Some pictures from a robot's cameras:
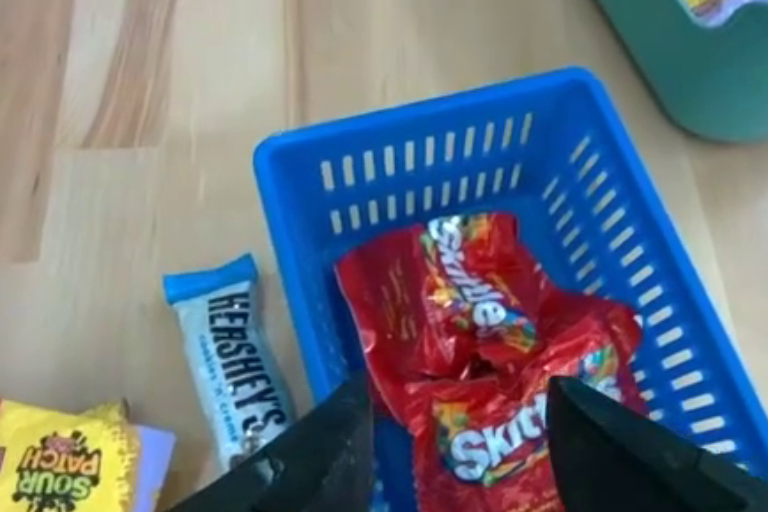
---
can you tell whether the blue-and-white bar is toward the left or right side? left
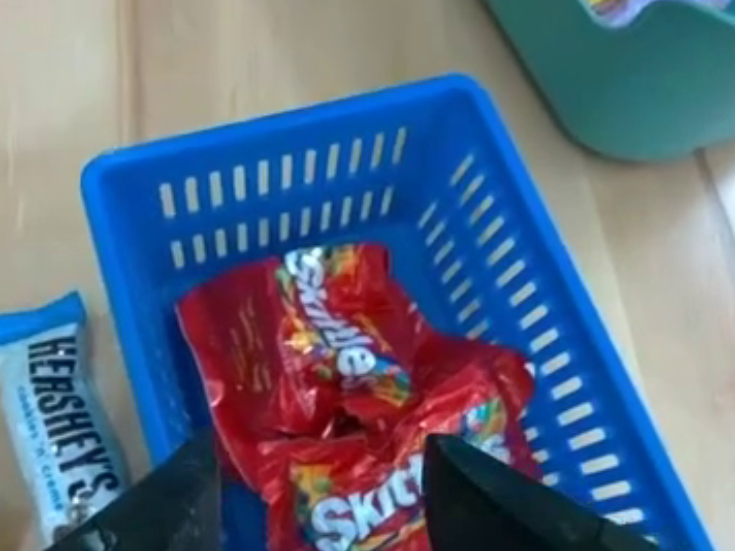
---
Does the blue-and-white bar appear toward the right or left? left
